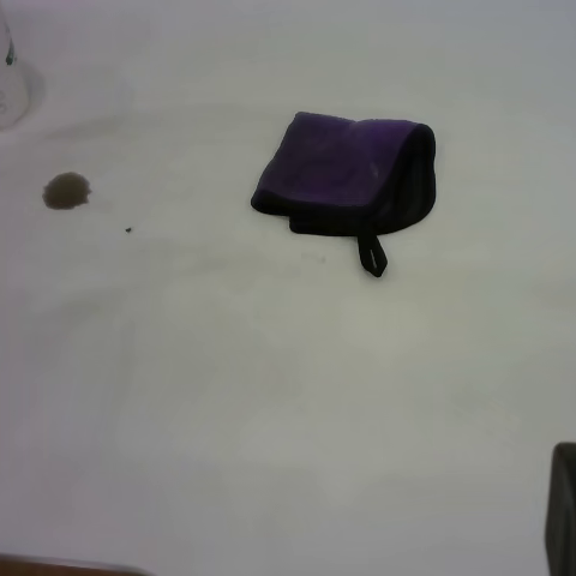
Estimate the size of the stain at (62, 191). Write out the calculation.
True span ≈ 3.6 cm
Edges: (45, 191), (90, 191)
Apparent span = 90 − 45 = 45 px
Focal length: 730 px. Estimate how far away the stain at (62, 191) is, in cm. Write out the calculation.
Depth = focal length × true span / apparent span = 730 × 3.6 / 45 = 58.4 cm
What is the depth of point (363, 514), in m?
0.46
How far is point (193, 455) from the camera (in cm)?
47.7
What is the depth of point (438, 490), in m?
0.47
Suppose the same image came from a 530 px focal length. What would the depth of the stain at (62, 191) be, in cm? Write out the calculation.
Depth = focal length × true span / apparent span = 530 × 3.6 / 45 = 42.4 cm
